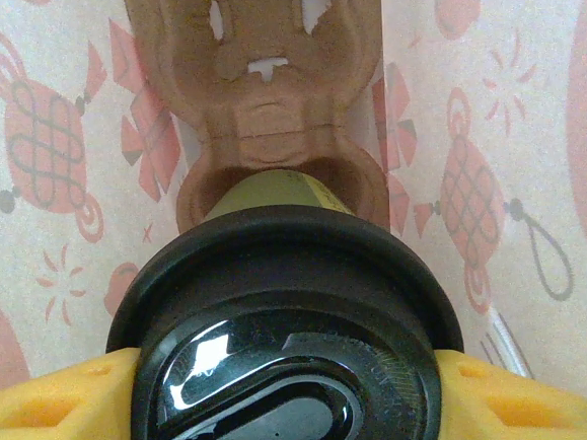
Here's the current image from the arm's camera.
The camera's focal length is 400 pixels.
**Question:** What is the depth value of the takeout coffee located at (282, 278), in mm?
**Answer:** 77mm

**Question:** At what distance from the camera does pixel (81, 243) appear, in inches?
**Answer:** 5in

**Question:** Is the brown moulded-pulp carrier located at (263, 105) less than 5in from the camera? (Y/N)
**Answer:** N

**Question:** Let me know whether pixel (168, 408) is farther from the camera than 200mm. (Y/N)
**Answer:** N

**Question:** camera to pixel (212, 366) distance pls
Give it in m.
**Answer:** 0.08m

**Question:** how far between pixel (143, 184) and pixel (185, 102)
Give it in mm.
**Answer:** 43mm

